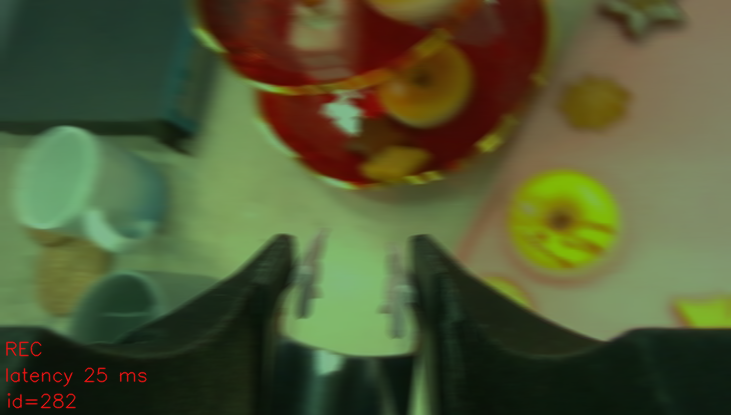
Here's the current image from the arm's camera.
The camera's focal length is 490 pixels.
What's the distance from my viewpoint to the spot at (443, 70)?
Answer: 34.7 cm
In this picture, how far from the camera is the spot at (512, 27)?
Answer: 35.6 cm
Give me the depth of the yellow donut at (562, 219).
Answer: 30.0 cm
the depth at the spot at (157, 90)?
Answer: 43.2 cm
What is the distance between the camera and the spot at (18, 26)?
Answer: 54.9 cm
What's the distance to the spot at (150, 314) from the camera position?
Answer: 39.3 cm
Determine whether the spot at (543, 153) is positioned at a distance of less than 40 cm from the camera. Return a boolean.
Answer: True
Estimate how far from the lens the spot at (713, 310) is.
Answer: 27.2 cm
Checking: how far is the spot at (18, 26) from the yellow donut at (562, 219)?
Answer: 62.3 cm
